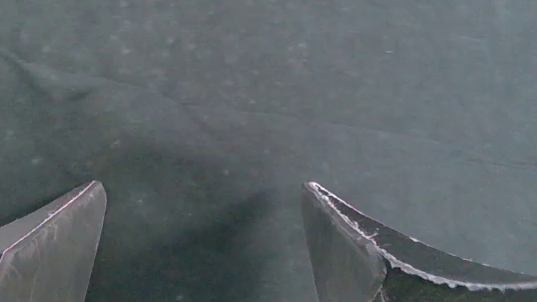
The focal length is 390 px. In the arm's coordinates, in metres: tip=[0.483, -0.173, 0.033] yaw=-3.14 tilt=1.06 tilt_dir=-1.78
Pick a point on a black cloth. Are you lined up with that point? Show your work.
Black cloth: pixel (201, 47)
Where the gripper would land if lowered vertically: (187, 191)
Offset right in the picture ≈ 0.005 m
Offset up in the picture ≈ 0.064 m
Picture right, in the arm's axes = (cos(yaw), sin(yaw)) = (cos(-3.14), sin(-3.14)) = (-1.000, -0.002)
Picture up, in the arm's axes = (-sin(yaw), cos(yaw)) = (0.002, -1.000)
Move = offset right × picture right + offset up × picture up = 0.005 × (-1.000, -0.002) + 0.064 × (0.002, -1.000) = (-0.005, -0.064) m
New position = tip + move = (0.483, -0.173) + (-0.005, -0.064) = (0.478, -0.237) m
Length of the move = √((-0.005)² + (-0.064)²) = 0.064 m
Lined up (within 0.02 m)? 0.064 ≥ 0.02, so no
